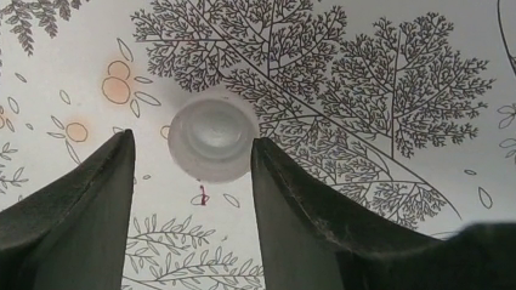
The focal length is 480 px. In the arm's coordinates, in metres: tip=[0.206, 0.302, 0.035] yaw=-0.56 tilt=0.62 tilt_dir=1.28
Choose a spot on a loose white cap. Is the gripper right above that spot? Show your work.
Loose white cap: pixel (211, 140)
Where the gripper would land: (205, 118)
Offset right in the picture ≈ 0.002 m
Offset up in the picture ≈ -0.008 m
Picture right, in the arm's axes = (cos(yaw), sin(yaw)) = (cos(-0.56), sin(-0.56)) = (0.847, -0.531)
Picture up, in the arm's axes = (-sin(yaw), cos(yaw)) = (0.531, 0.847)
Move = offset right · picture right + offset up · picture up = 0.002 · (0.847, -0.531) + (-0.008) · (0.531, 0.847) = (-0.003, -0.008) m
Goal = tip + move = (0.206, 0.302) + (-0.003, -0.008) = (0.203, 0.294) m
Distance to move = √((-0.003)² + (-0.008)²) = 0.009 m
Lined up (within 0.02 m)? 0.009 < 0.02, so yes
